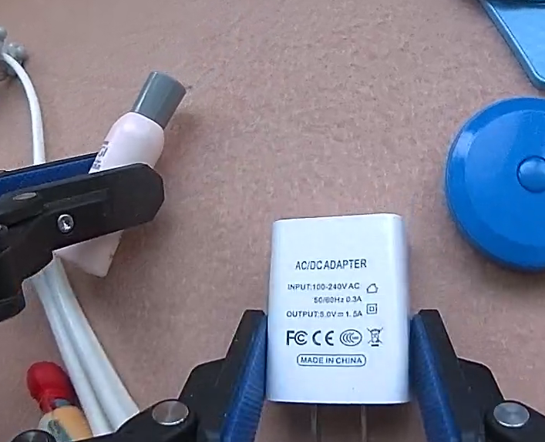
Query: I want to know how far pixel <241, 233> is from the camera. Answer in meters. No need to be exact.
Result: In camera coordinates, pixel <241, 233> has a depth of 0.14 meters.
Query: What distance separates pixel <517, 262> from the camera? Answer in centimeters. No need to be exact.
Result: The camera is separated from pixel <517, 262> by 10 centimeters.
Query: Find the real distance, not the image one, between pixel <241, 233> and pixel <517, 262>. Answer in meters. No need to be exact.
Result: Measured in 3D, the distance from pixel <241, 233> to pixel <517, 262> is 0.08 meters.
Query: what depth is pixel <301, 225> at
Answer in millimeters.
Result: Seen from the camera, pixel <301, 225> lies at a depth of 119 millimeters.
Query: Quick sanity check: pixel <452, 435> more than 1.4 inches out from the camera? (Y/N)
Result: Y.
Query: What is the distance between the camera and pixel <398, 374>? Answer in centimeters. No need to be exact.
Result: Pixel <398, 374> is at a depth of 10 centimeters.
